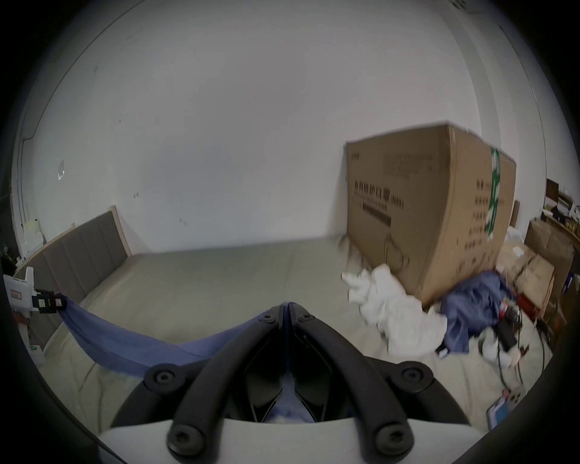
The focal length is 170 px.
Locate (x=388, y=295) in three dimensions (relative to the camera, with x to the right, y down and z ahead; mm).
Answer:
(267, 172, 398)

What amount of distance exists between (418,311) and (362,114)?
2.852 ft

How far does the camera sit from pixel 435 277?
1.036ft

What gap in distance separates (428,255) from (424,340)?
20.0 cm

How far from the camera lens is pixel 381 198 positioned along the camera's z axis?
0.51 metres

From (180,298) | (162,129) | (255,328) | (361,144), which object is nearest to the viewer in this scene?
(255,328)

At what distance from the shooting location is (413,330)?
0.28 metres

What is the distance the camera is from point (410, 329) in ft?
0.96

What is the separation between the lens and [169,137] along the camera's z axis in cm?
67.5

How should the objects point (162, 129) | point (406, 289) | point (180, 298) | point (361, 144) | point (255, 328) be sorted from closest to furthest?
point (255, 328)
point (406, 289)
point (180, 298)
point (361, 144)
point (162, 129)

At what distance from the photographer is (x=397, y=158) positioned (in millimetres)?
385

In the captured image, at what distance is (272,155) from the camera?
75.9cm

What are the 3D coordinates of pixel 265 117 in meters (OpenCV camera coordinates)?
(-0.116, -0.538, 0.685)

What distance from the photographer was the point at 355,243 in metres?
0.79

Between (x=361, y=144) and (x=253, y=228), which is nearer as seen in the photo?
(x=361, y=144)

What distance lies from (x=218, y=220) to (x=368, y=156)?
30.31 inches

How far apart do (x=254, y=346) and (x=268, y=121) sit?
2.798ft

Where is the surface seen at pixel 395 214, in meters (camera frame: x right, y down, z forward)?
(0.310, -0.055, 0.445)

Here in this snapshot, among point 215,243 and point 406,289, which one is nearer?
point 406,289

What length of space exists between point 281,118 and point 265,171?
272mm

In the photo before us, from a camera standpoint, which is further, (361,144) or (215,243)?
(215,243)

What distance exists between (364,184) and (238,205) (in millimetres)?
602

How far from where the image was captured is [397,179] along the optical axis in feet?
1.34
